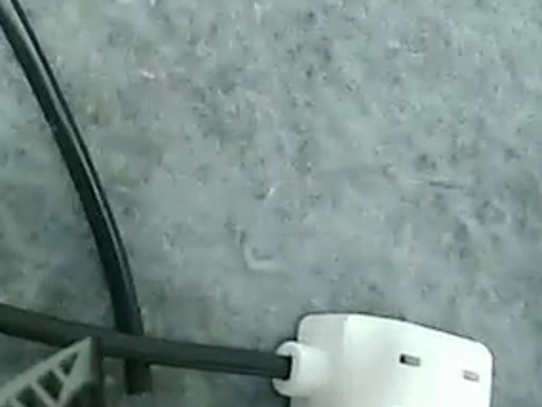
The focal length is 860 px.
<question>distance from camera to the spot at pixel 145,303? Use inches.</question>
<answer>6.9in</answer>
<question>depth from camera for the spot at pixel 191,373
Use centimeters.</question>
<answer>17.9cm</answer>
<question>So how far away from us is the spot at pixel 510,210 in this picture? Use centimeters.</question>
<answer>26.7cm</answer>
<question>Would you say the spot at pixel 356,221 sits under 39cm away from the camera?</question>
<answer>yes</answer>
